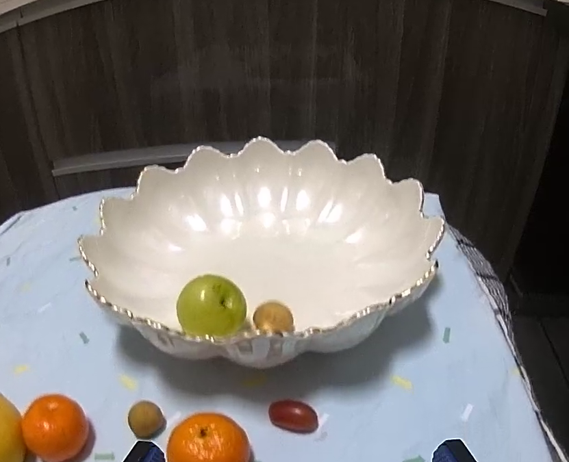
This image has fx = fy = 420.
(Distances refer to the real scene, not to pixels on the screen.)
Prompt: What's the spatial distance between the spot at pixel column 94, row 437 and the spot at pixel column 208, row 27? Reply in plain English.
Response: Measured point to point, the spot at pixel column 94, row 437 and the spot at pixel column 208, row 27 are 63.9cm apart.

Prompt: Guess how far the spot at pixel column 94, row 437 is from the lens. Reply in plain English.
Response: The camera is separated from the spot at pixel column 94, row 437 by 23.2cm.

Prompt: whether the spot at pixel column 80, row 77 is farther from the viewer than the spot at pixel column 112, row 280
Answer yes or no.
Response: yes

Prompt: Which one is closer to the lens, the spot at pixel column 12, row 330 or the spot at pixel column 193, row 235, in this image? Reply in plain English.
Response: Between the spot at pixel column 193, row 235 and the spot at pixel column 12, row 330, the nearer to the camera turns out to be the spot at pixel column 12, row 330.

